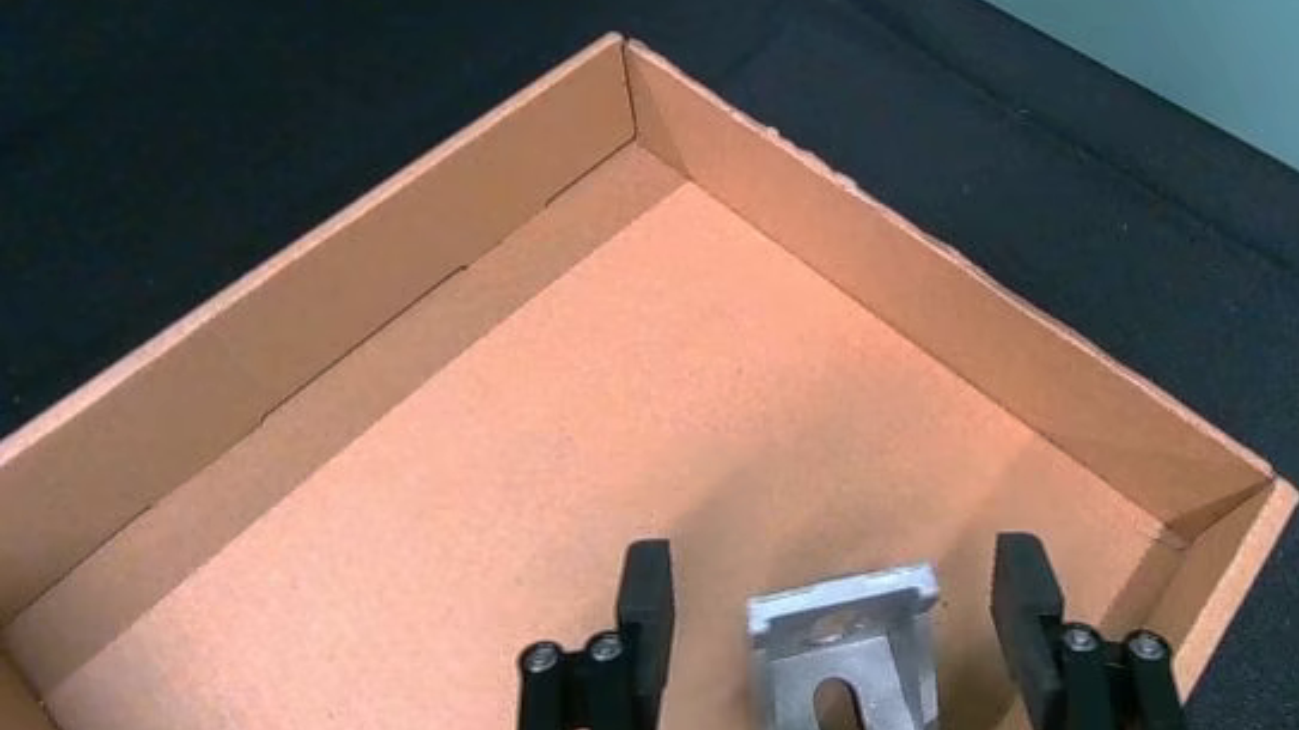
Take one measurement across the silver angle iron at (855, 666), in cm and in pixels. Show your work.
True size ≈ 3.5 cm
Opposite edges: (755, 672), (934, 662)
Size in pixels = √((934 - 755)² + (672 - 662)²) = 179 px
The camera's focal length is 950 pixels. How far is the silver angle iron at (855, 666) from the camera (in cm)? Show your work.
Distance from the camera = focal length · true size / size in pixels = 950 · 3.5 / 179 = 18.6 cm
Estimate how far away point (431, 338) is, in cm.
24.7
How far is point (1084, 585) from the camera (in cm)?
21.6
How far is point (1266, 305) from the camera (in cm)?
26.3
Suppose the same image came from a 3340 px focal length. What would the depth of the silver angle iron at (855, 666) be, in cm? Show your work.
Distance from the camera = focal length · true size / size in pixels = 3340 · 3.5 / 179 = 65.3 cm
